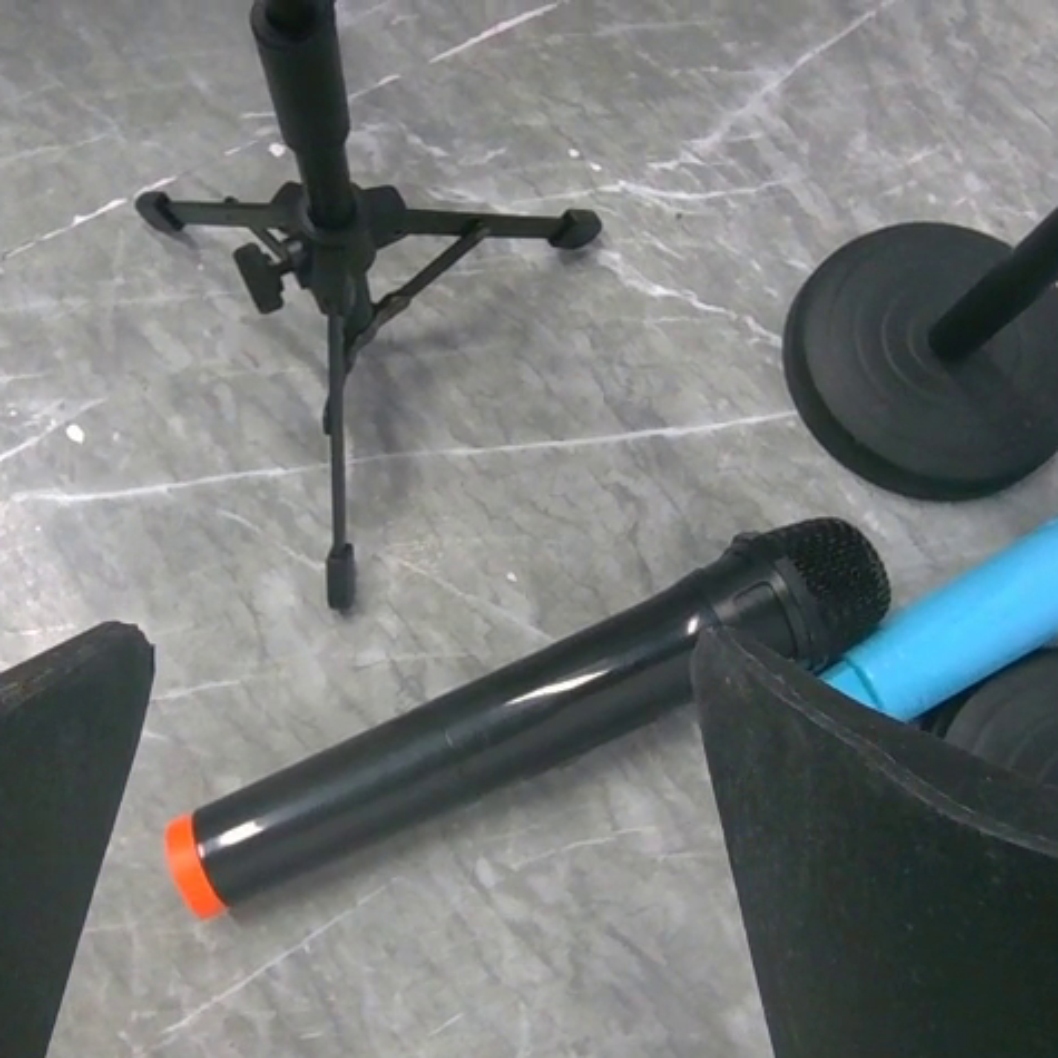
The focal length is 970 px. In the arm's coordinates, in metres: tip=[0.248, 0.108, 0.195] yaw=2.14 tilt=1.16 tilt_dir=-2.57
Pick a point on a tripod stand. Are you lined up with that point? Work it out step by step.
Tripod stand: at (330, 221)
Where the gripper would land, going straight down: (435, 735)
Gap right in the image ~ -0.030 m
Gap up in the image ~ 0.143 m
Image right, in the arm's axes = (cos(yaw), sin(yaw)) = (cos(2.14), sin(2.14)) = (-0.539, 0.842)
Image up, in the arm's axes = (-sin(yaw), cos(yaw)) = (-0.842, -0.539)
Move = gap right * image right + gap up * image up = -0.030 * (-0.539, 0.842) + 0.143 * (-0.842, -0.539) = (-0.104, -0.102) m
Goal = tip + move = (0.248, 0.108) + (-0.104, -0.102) = (0.144, 0.006) m
Distance to move = sqrt((-0.104)**2 + (-0.102)**2) = 0.146 m
Lined up (within 0.02 m)? 0.146 >= 0.02, so no
